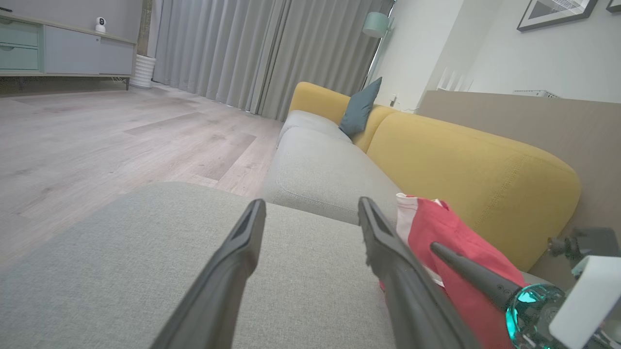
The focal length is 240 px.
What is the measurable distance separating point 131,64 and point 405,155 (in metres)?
2.826

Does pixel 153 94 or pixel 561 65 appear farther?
pixel 153 94

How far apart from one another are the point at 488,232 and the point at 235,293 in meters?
0.823

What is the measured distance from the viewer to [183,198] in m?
0.424

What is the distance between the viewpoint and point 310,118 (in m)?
2.206

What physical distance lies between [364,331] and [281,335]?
98 mm

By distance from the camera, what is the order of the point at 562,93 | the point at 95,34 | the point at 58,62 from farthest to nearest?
the point at 95,34, the point at 58,62, the point at 562,93

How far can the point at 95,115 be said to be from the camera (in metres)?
1.576

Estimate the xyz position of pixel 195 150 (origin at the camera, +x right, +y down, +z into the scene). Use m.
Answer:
(-0.768, -0.233, 1.574)

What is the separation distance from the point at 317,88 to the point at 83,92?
7.246ft

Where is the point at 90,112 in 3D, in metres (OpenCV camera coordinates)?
(-1.530, -0.508, 1.588)

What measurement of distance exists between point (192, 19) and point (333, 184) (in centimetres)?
367.8

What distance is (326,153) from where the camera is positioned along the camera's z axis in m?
1.067

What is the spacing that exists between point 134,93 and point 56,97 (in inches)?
34.54

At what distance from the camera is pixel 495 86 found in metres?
1.474

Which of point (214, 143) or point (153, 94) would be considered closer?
point (214, 143)

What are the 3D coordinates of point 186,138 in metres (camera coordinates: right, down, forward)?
(-0.906, -0.339, 1.715)

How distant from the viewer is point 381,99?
2.663 m

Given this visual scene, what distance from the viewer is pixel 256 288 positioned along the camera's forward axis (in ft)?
0.930

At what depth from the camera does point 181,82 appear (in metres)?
3.423

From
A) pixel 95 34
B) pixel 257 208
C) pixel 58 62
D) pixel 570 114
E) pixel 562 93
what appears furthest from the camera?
pixel 95 34

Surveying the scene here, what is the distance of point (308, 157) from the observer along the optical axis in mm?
938

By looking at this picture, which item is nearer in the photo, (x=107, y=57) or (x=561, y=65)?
(x=561, y=65)
